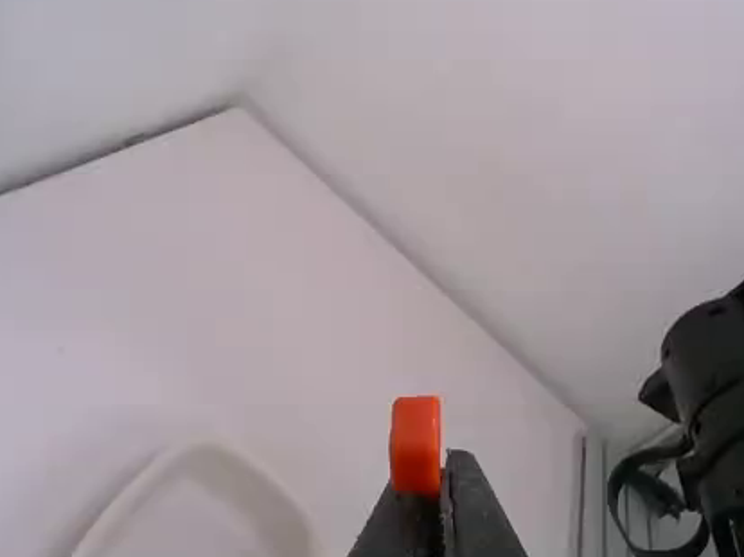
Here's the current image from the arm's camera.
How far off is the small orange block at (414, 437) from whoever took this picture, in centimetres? 8.2 centimetres.
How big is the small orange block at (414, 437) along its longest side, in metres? 0.012 metres.
